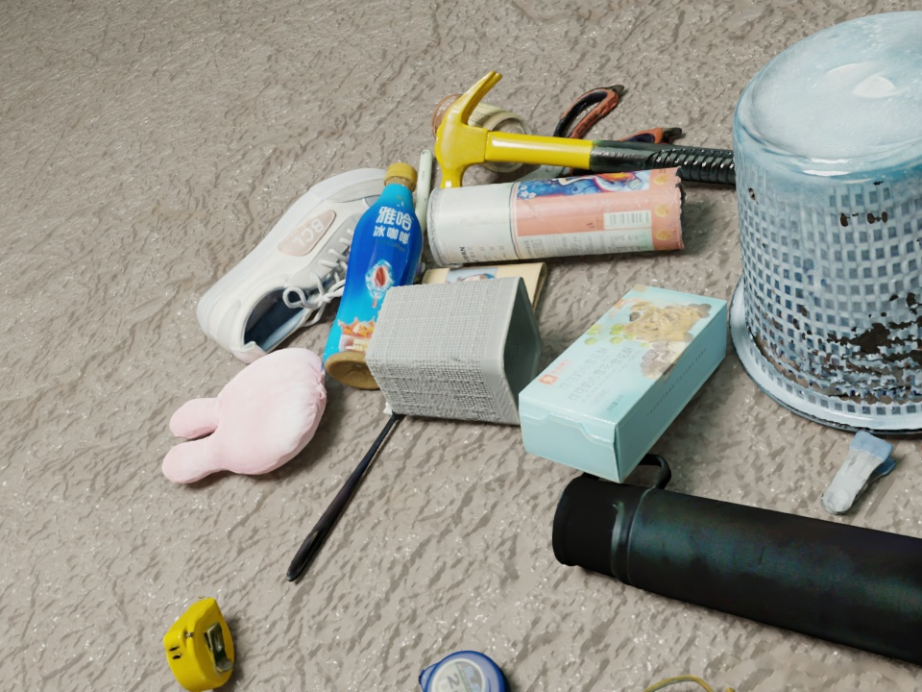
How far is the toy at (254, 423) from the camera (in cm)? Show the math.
Edge pixels: (162, 472), (325, 374)
Actual span: about 16.4 cm
Apparent span = sqrt((325 - 162)^2 + (472 - 374)^2) = 190 px
Focal length: about 880 px
Depth = focal length * actual span / apparent span = 880 * 16.4 / 190 = 76.0 cm
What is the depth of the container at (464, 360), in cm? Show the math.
Edge pixels: (366, 351), (540, 351)
Actual span: about 13.7 cm
Apparent span = 540 - 366 = 174 px
Depth = focal length * actual span / apparent span = 880 * 13.7 / 174 = 69.3 cm
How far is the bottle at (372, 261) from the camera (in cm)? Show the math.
Edge pixels: (406, 163), (349, 386)
Actual span: about 20.6 cm
Apparent span = sqrt((406 - 349)^2 + (386 - 163)^2) = 230 px
Depth = focal length * actual span / apparent span = 880 * 20.6 / 230 = 78.8 cm
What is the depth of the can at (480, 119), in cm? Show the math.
Edge pixels: (437, 102), (529, 133)
Actual span: about 9.8 cm
Apparent span = sqrt((529 - 437)^2 + (133 - 102)^2) = 97 px
Depth = focal length * actual span / apparent span = 880 * 9.8 / 97 = 88.9 cm
